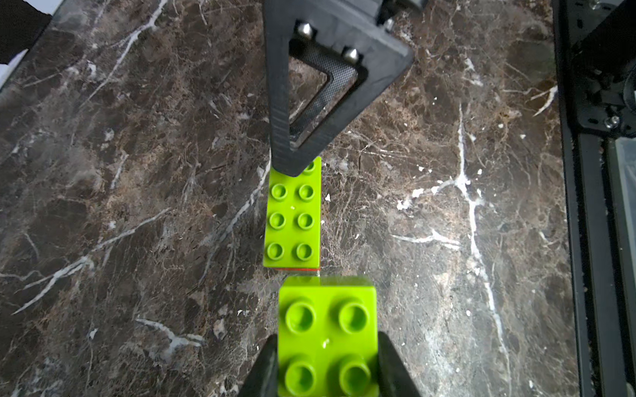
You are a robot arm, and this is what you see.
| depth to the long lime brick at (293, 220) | 14 cm |
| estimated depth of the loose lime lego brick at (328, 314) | 8 cm |
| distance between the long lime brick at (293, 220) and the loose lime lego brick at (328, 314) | 7 cm |
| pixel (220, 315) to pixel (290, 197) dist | 17 cm |
